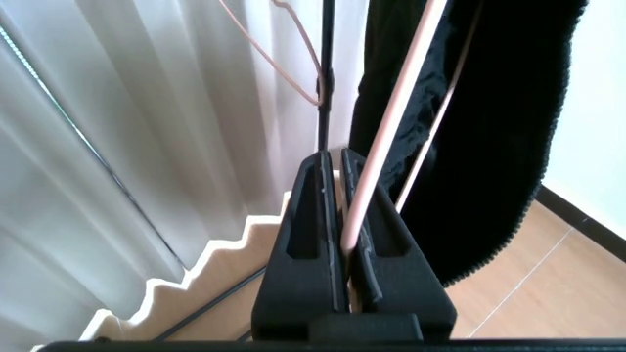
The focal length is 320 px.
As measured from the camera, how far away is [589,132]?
1.214 metres

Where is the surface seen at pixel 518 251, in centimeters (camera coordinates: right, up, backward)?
(85.1, -30.8, -130.9)

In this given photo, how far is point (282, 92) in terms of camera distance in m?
1.003

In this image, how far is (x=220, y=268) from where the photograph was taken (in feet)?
4.198

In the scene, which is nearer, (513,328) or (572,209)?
(513,328)

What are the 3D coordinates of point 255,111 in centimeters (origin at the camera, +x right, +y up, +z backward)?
(-17.3, 20.1, -98.0)

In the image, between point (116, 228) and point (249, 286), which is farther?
point (249, 286)

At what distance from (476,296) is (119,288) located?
127.6 centimetres

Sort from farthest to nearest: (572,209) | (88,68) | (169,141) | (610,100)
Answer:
(572,209) > (610,100) > (169,141) > (88,68)

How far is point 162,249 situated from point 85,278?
0.225 metres

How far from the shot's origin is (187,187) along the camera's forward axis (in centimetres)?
102.8

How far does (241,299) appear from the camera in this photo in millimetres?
1194

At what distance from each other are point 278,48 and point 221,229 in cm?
72.5

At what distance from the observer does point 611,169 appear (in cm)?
120.4

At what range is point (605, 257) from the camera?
1.298 m

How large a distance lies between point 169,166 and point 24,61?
420mm

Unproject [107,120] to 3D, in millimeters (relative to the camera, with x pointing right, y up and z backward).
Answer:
(-473, 130, -729)

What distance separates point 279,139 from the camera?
1.146 metres

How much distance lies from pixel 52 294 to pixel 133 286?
23.6cm

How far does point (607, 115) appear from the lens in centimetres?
114.4

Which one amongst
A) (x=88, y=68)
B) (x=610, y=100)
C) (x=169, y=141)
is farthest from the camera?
(x=610, y=100)

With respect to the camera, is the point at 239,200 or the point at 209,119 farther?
the point at 239,200

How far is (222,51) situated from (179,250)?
0.734 metres
